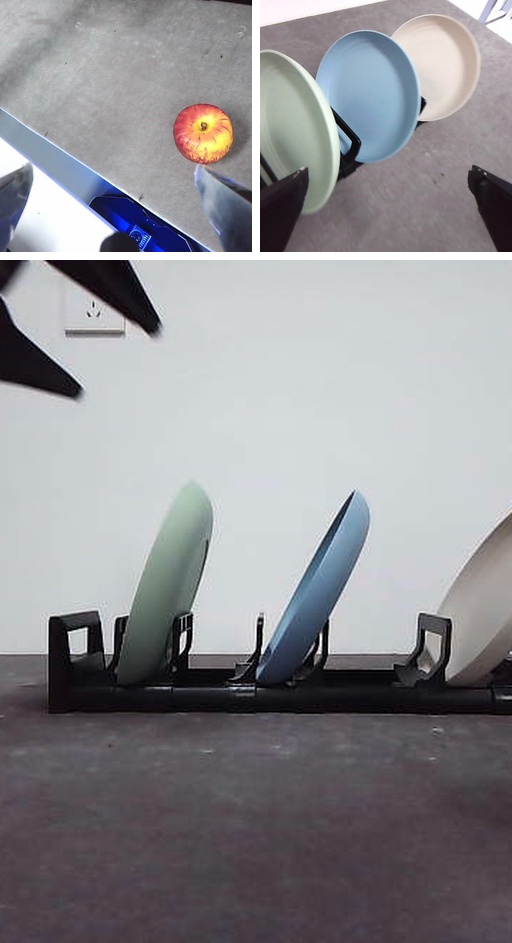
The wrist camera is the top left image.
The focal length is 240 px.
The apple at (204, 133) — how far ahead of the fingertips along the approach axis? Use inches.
It's 5.4 in.
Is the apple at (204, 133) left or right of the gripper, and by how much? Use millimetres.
Should be 103 mm right.
